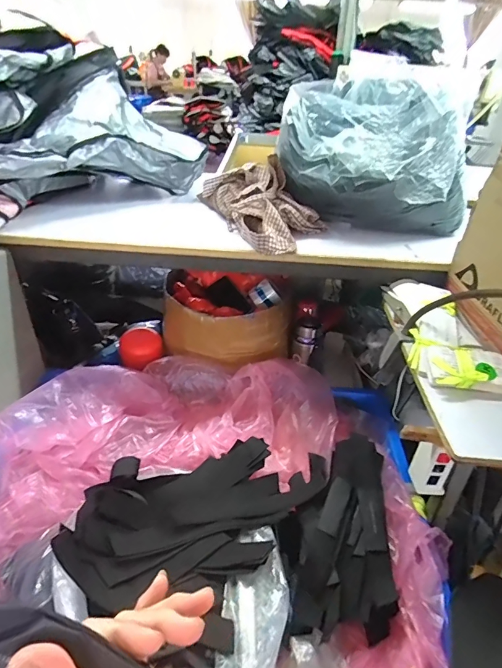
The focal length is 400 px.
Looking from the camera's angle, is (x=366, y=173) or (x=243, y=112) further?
(x=243, y=112)

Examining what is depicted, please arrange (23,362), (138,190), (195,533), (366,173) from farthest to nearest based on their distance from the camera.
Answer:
1. (138,190)
2. (23,362)
3. (366,173)
4. (195,533)

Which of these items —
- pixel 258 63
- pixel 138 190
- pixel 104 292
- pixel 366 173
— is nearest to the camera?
pixel 366 173

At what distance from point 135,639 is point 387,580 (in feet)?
1.919

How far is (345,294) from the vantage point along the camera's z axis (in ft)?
4.747

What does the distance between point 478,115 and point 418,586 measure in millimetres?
1596

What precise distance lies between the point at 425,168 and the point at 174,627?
74.4 cm

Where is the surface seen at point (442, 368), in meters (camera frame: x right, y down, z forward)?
(0.284, 0.052, 0.585)

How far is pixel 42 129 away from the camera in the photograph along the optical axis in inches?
31.75

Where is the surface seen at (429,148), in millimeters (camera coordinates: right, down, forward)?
(317, -329, 703)

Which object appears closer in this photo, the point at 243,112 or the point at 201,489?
the point at 201,489

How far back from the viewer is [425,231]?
2.913 feet

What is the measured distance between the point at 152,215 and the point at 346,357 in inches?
27.61

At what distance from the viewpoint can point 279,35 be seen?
6.274ft

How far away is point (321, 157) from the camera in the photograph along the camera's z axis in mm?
814

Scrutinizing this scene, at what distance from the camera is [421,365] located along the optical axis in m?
0.606

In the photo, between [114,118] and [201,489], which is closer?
[201,489]

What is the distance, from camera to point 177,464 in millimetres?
829

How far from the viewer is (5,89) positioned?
0.755 metres

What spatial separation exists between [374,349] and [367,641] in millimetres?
661

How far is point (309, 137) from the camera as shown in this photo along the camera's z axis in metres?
0.779

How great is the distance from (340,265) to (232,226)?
24.3 cm

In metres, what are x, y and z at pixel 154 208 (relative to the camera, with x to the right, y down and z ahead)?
(-0.260, -0.338, 1.071)
